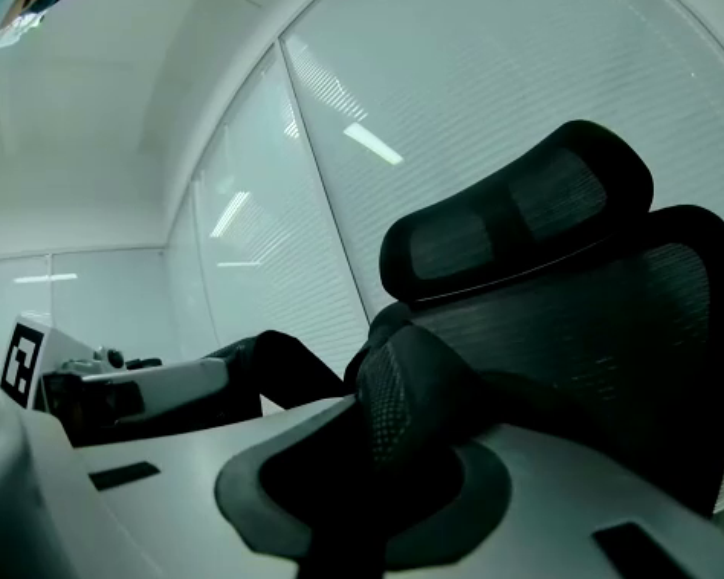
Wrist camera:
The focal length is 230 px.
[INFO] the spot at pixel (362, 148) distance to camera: 55.2 centimeters
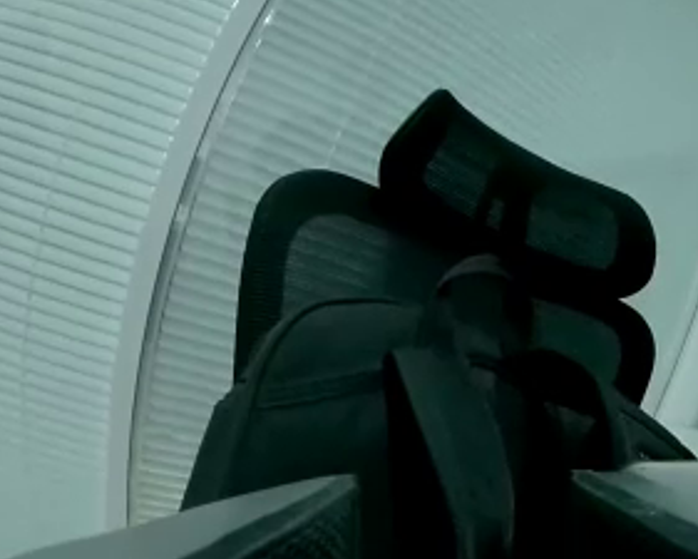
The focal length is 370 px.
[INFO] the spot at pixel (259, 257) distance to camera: 36.1 centimeters
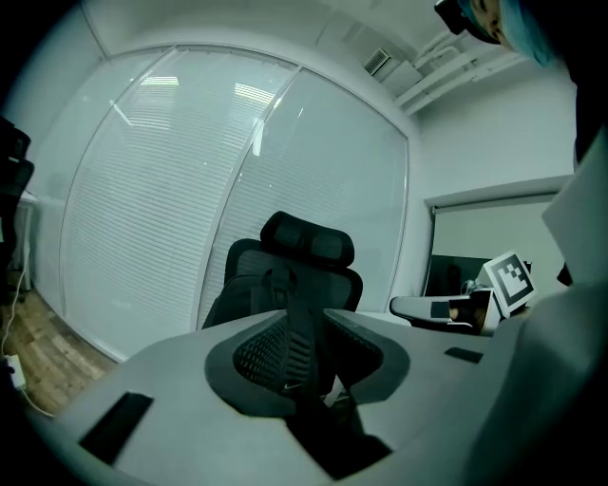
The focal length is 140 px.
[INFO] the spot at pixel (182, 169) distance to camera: 49.6 centimeters
